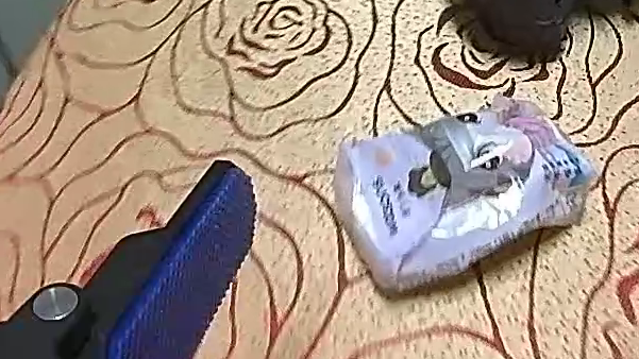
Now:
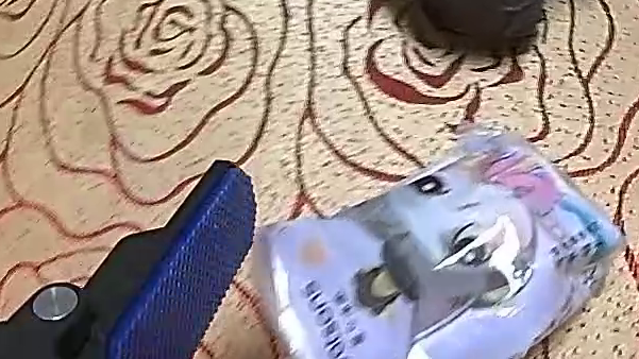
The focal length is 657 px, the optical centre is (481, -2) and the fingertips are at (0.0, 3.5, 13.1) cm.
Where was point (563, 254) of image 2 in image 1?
[550, 171]
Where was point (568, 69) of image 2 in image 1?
[582, 75]
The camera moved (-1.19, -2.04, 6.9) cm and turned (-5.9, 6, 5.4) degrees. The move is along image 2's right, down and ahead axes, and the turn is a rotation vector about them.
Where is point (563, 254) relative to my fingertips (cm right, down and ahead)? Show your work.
In image 1: (550, 171)
Lens distortion: significant, but it mostly cancels in the depth
With the camera's turn undone = (550, 171) rotated by (5.9, -6, -5.4) degrees = (493, 96)
Shift in y = 96 - 254 = -158 px
Pixels from centre = 96 - (-2) = 98 px
Depth = (focal length * move down - pixels from centre * move ahead) / shift = (657 * (-2.04) - 98 * 6.9) / (-158) = (-1340.28 - 676.2) / (-158) = -2016.48 / (-158) = 12.8 cm
Right of the camera: about 1.7 cm
Down from the camera: about 5.3 cm
From the fingertips = (right, down, depth) - fingertips = (1.7, 5.3, 12.8) - (0.0, 3.5, 13.1) = (1.7, 1.8, -0.3) cm
Between the fingers? maybe
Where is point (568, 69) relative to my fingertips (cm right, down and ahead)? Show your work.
In image 1: (582, 75)
Lens distortion: small
With the camera's turn undone = (582, 75) rotated by (5.9, -6, -5.4) degrees = (516, 0)
Shift in y = 0 - 69 = -69 px
Pixels from centre = 0 - (-2) = 2 px
Depth = (focal length * move down - pixels from centre * move ahead) / shift = (657 * (-2.04) - 2 * 6.9) / (-69) = (-1340.28 - 13.8) / (-69) = -1354.08 / (-69) = 19.6 cm
Right of the camera = (x - centre x) * depth / focal length = (568 - 481) * 19.6 / 657 = 2.6 cm
Down from the camera = (y - centre y) * depth / focal length = (69 - (-2)) * 19.6 / 657 = 2.1 cm
From the fingertips = (right, down, depth) - fingertips = (2.6, 2.1, 19.6) - (0.0, 3.5, 13.1) = (2.6, -1.4, 6.5) cm
Between the fingers? no
